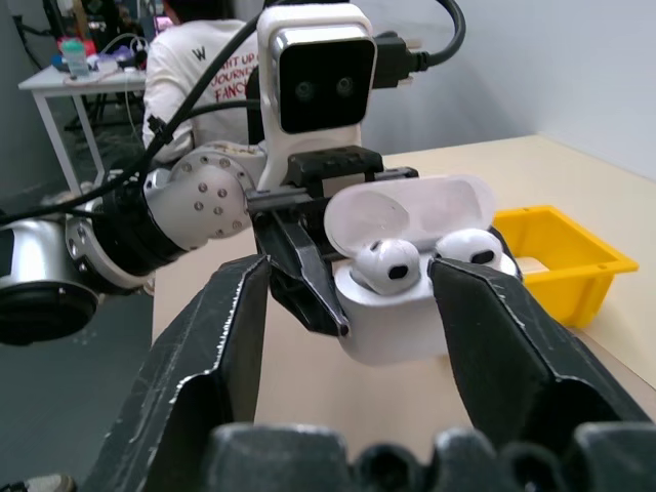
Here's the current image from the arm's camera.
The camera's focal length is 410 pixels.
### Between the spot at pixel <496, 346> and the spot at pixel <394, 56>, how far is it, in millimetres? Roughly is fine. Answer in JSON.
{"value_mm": 152}

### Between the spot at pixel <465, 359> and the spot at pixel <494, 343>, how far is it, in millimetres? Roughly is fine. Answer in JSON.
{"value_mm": 13}

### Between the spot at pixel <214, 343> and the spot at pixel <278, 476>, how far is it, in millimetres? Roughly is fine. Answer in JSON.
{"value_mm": 21}

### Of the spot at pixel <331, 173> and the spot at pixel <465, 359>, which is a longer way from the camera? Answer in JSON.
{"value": "spot at pixel <331, 173>"}

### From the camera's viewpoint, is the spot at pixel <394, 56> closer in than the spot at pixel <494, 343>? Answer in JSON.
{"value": false}

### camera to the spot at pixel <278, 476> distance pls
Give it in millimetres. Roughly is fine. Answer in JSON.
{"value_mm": 51}

